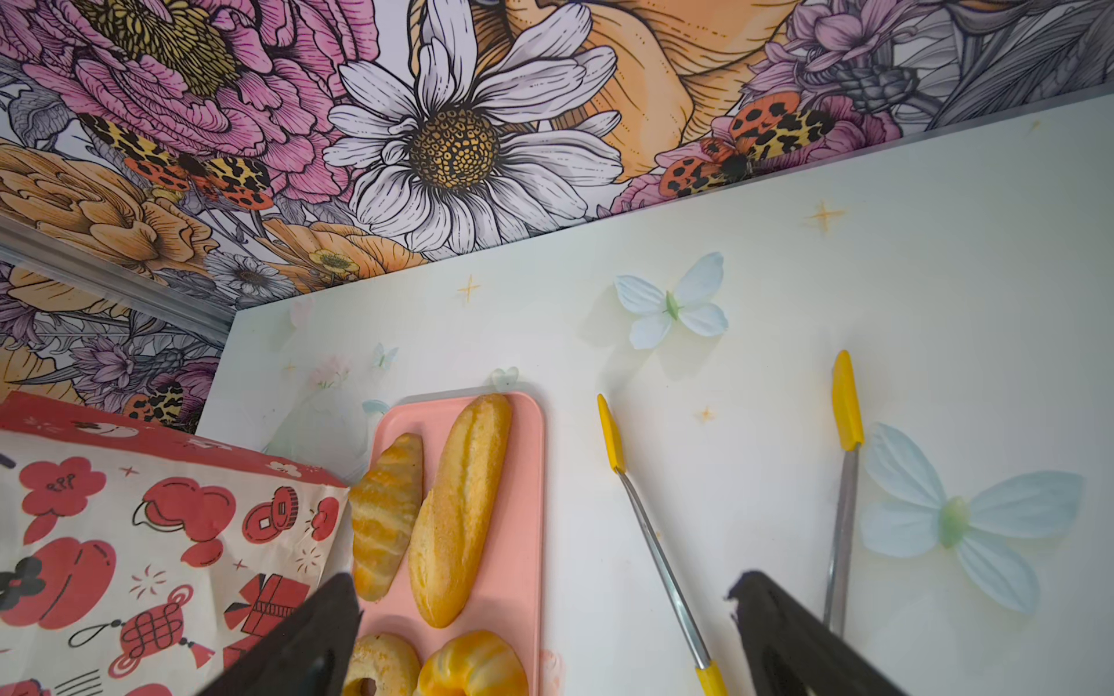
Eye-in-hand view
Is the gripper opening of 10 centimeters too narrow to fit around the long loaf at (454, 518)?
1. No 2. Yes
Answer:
1. No
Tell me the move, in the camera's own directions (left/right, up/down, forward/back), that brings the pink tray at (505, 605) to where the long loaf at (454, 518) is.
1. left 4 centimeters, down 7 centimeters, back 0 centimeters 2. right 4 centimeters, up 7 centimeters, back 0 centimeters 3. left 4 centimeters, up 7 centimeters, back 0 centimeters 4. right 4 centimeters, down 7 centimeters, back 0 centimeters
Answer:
3. left 4 centimeters, up 7 centimeters, back 0 centimeters
